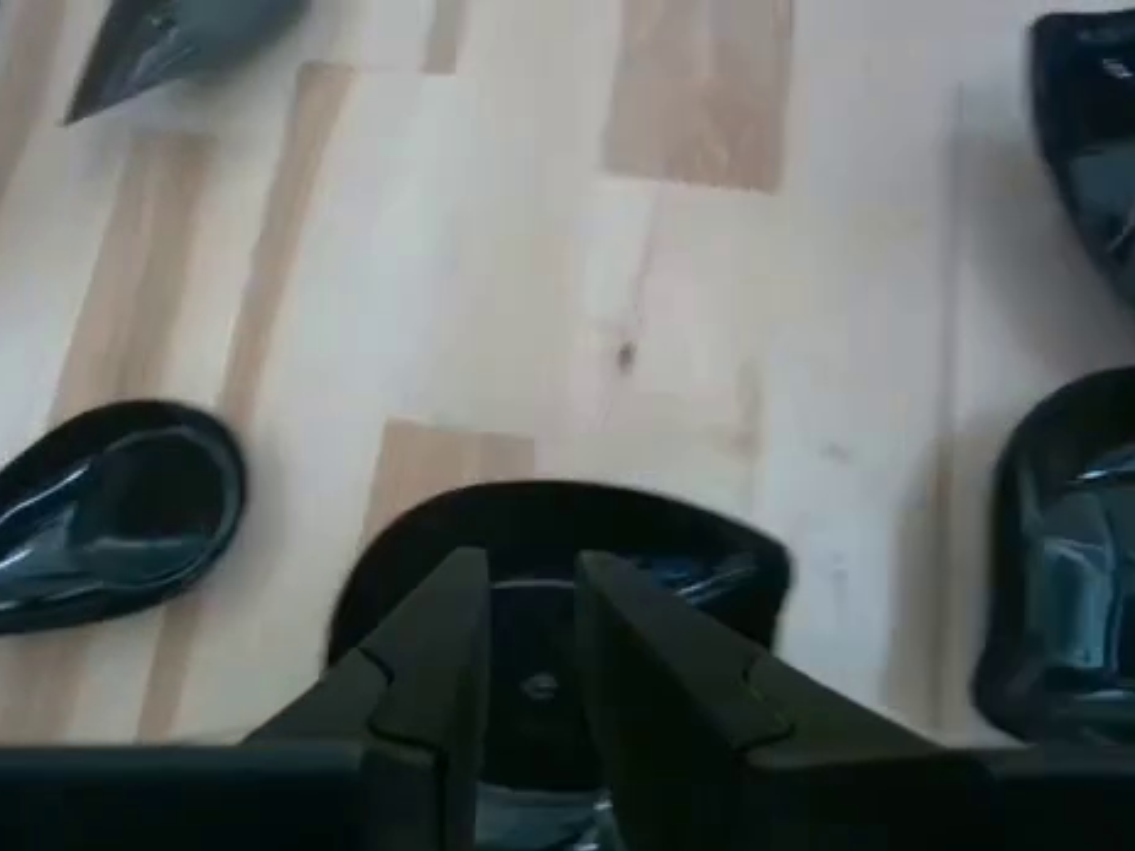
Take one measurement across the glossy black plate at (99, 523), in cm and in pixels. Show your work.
True span ≈ 4.0 cm
Edge pixels: (6, 466), (47, 628)
Apparent span = √((47 - 6)² + (628 - 466)²) = 167 px
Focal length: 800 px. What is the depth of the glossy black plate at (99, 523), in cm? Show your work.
Depth = focal length · true span / apparent span = 800 · 4.0 / 167 = 19.2 cm
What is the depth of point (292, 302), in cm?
20.9
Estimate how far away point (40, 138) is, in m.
0.23
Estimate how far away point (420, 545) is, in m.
0.17
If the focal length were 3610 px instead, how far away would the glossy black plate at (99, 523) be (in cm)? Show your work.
Depth = focal length · true span / apparent span = 3610 · 4.0 / 167 = 86.5 cm
